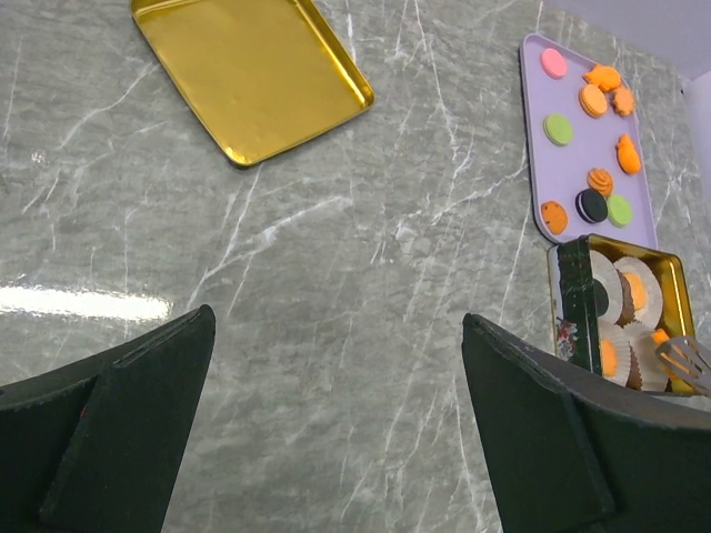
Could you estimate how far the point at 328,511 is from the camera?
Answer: 343 millimeters
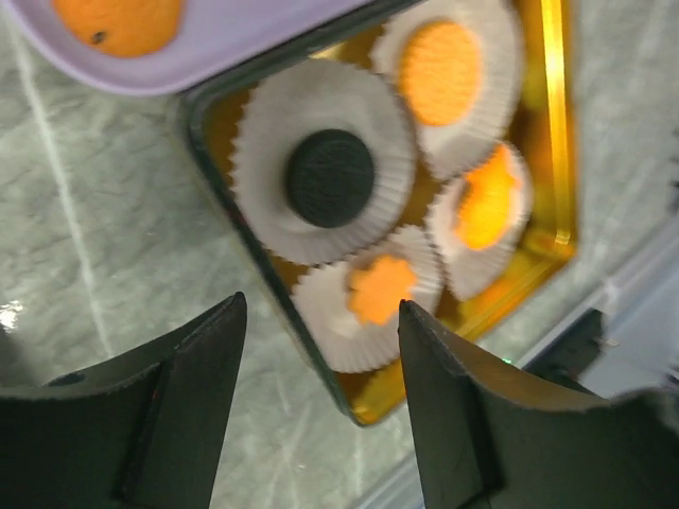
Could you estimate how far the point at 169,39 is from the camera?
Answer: 148 millimeters
